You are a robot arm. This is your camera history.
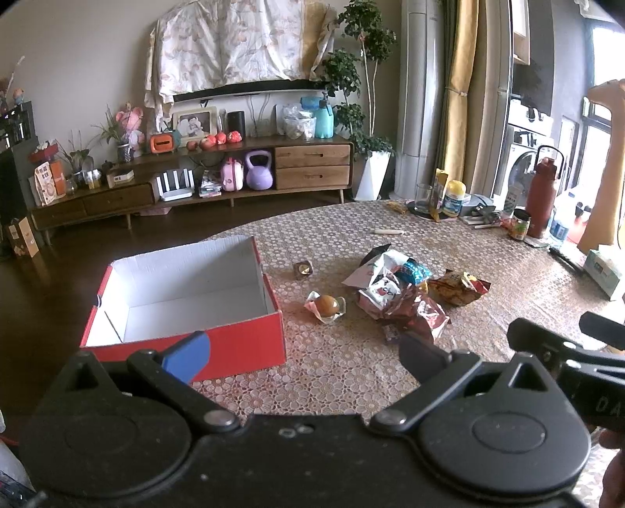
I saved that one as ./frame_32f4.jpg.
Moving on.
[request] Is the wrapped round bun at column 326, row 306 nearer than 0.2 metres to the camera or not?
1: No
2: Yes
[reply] 1: No
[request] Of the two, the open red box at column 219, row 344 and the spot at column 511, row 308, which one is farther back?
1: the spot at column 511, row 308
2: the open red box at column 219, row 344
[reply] 1: the spot at column 511, row 308
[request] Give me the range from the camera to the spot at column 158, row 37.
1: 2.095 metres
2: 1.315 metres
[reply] 2: 1.315 metres
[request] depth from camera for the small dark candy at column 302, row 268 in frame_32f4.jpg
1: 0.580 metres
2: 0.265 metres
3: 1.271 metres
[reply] 1: 0.580 metres
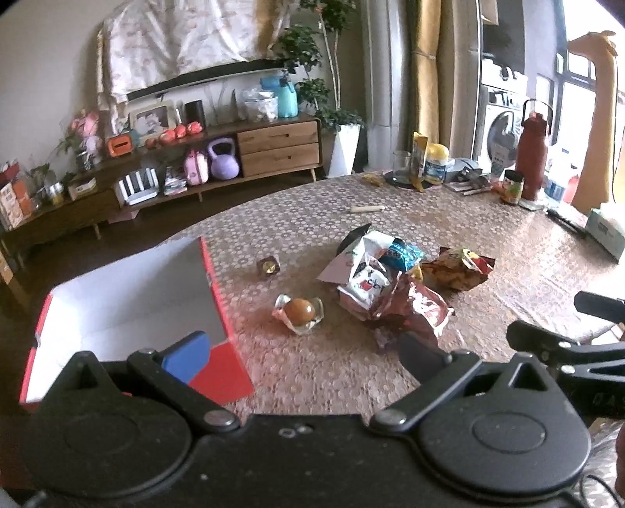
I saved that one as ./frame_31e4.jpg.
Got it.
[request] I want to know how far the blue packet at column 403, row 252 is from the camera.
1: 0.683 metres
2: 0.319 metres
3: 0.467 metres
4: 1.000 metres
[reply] 3: 0.467 metres
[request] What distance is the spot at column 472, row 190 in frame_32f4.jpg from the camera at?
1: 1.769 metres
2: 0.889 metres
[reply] 1: 1.769 metres
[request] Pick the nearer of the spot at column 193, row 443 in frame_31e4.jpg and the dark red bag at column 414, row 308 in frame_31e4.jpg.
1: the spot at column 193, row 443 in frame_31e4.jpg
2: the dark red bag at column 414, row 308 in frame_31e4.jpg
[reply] 1: the spot at column 193, row 443 in frame_31e4.jpg
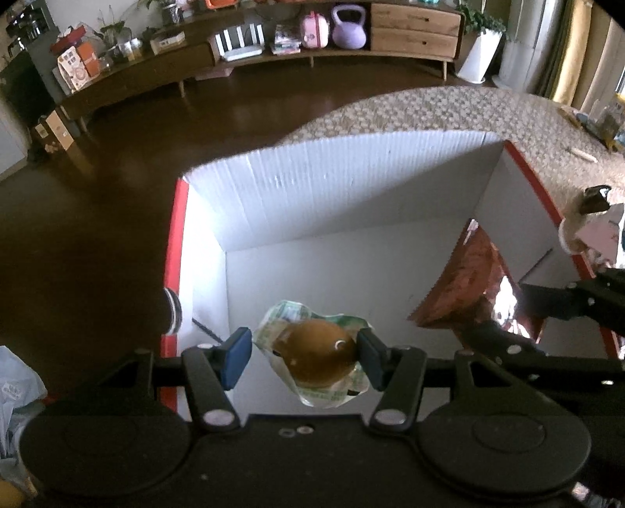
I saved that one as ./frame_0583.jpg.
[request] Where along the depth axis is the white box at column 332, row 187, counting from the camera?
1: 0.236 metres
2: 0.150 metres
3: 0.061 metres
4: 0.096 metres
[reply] 1: 0.236 metres
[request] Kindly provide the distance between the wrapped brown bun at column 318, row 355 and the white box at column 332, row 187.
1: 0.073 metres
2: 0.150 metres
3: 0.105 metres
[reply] 2: 0.150 metres
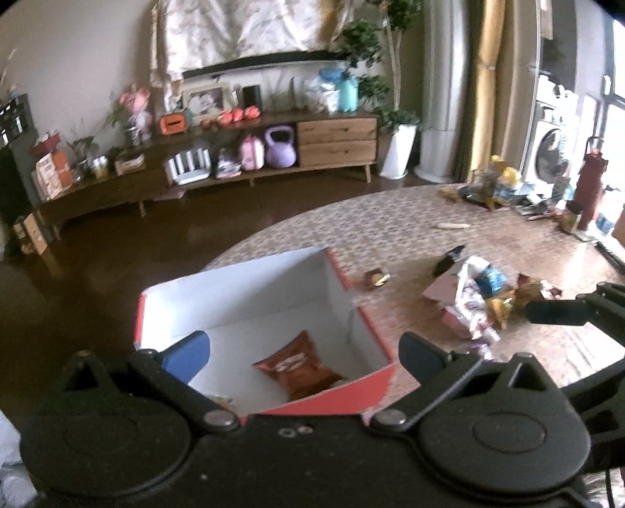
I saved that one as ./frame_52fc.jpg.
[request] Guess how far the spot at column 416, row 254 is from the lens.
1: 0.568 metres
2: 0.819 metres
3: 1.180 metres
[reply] 1: 0.568 metres
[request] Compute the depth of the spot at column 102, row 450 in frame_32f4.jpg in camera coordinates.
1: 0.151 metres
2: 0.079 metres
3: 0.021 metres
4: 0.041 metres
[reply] 4: 0.041 metres
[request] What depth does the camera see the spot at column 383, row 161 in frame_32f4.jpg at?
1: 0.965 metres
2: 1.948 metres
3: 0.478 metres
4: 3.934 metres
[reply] 2: 1.948 metres
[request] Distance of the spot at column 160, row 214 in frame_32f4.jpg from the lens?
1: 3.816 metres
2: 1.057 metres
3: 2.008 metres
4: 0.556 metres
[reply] 3: 2.008 metres
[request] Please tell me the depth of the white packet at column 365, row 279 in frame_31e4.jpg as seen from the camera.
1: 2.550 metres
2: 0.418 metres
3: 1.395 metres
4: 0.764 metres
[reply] 2: 0.418 metres
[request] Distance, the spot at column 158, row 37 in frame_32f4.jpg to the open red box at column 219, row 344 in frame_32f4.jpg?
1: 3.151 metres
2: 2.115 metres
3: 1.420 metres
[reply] 2: 2.115 metres
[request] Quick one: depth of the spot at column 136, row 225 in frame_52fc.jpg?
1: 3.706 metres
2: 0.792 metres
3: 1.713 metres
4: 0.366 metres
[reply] 3: 1.713 metres
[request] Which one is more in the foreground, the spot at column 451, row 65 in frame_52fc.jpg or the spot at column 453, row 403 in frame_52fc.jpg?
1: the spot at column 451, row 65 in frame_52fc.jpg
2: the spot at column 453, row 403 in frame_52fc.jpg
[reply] 2: the spot at column 453, row 403 in frame_52fc.jpg
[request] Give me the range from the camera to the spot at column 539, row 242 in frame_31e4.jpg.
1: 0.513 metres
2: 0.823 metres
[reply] 1: 0.513 metres
